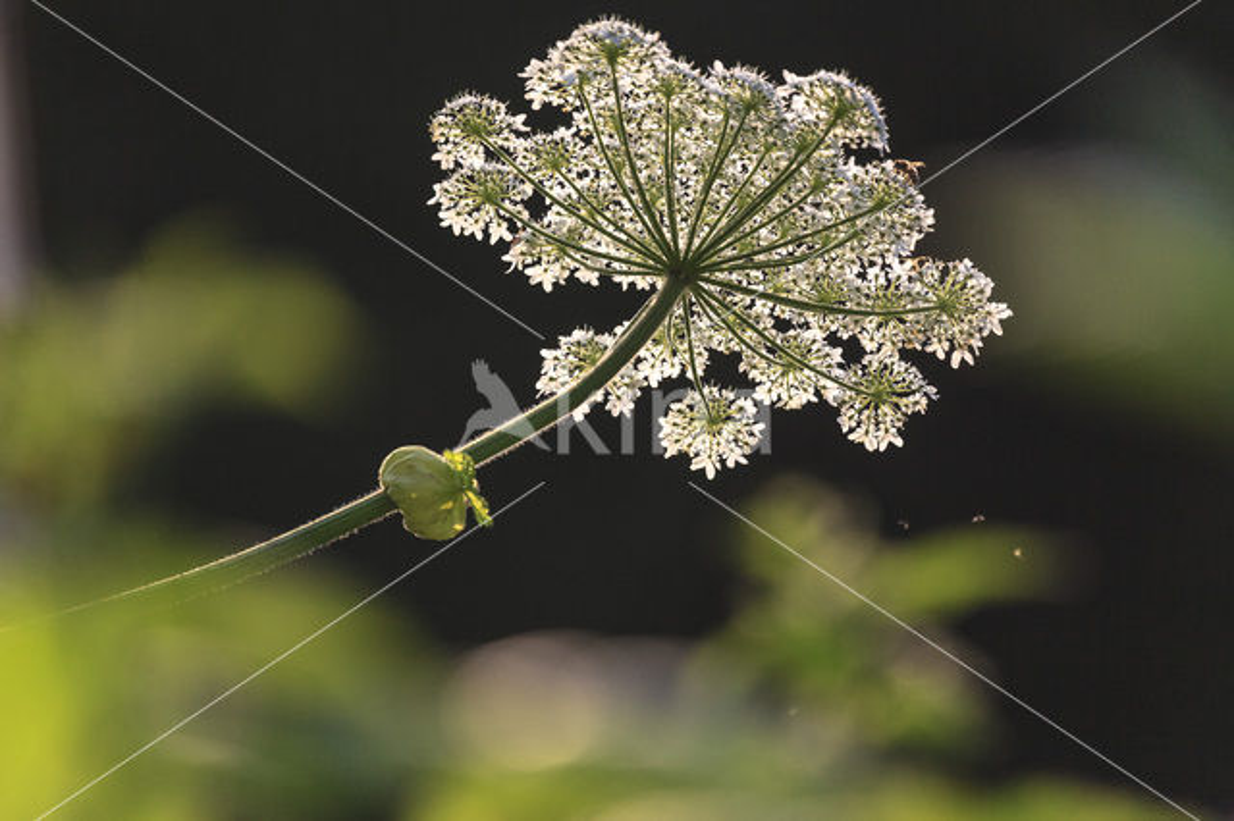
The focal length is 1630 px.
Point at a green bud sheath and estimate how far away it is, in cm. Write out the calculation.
Location: (432, 490)
Edges: (386, 457), (486, 523)
Size in pixels = sqrt((486 - 386)^2 + (523 - 457)^2) = 120 px
Real size ≈ 3.0 cm
Depth = focal length * real size / size in pixels = 1630 * 3.0 / 120 = 40.8 cm
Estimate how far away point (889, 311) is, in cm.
50.8
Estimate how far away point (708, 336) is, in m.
0.528
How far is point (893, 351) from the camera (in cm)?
51.8
